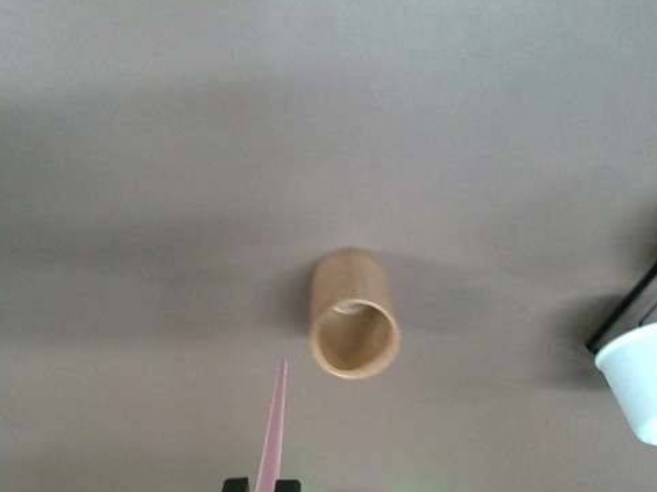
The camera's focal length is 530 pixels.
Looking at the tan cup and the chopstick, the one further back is the tan cup.
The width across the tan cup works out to seventy-seven millimetres.
